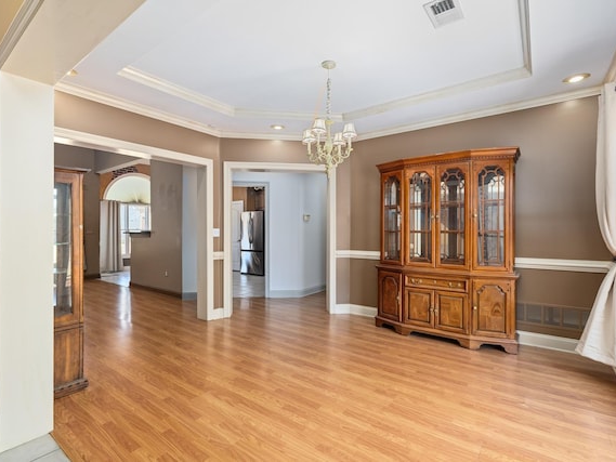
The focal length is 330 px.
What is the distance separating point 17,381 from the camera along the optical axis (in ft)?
6.58

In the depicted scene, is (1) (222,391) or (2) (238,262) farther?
(2) (238,262)

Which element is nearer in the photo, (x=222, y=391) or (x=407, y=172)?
(x=222, y=391)

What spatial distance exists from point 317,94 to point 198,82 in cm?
126

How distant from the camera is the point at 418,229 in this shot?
13.2 ft

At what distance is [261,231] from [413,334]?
5908mm

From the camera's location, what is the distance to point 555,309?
3452 millimetres

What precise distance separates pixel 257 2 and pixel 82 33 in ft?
3.73

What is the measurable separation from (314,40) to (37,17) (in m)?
1.81

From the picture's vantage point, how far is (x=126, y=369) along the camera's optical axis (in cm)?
307

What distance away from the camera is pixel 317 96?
12.2ft

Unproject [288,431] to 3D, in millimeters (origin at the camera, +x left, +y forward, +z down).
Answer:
(124, 2134, 1293)

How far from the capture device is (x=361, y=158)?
16.3 feet

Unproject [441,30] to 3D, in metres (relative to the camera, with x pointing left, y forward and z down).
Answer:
(-1.02, 2.50, -1.53)

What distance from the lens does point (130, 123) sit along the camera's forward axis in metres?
3.81

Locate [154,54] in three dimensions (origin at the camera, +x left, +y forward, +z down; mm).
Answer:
(1326, 2882, -1525)

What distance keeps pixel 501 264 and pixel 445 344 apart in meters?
1.08

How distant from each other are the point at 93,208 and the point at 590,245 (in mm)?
10165

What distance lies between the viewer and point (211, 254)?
473cm

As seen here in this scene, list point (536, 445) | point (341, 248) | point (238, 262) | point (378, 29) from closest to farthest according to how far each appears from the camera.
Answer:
point (536, 445)
point (378, 29)
point (341, 248)
point (238, 262)

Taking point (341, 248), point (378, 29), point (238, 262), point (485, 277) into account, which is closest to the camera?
point (378, 29)

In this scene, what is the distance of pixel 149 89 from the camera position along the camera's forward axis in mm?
3406
